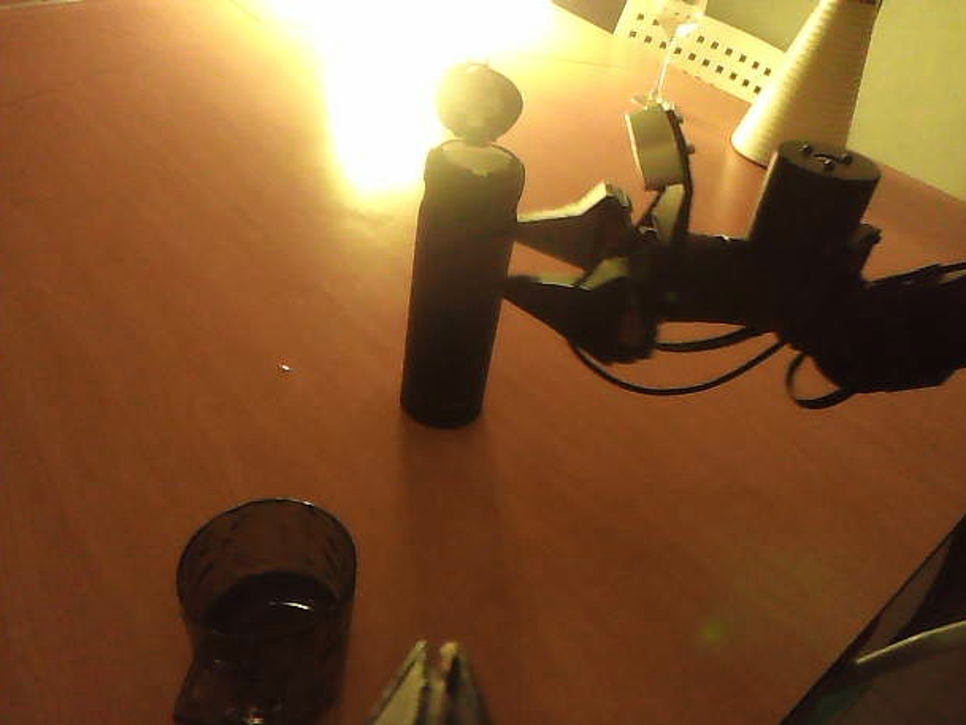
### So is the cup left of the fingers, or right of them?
left

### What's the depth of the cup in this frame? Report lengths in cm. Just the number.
38.5

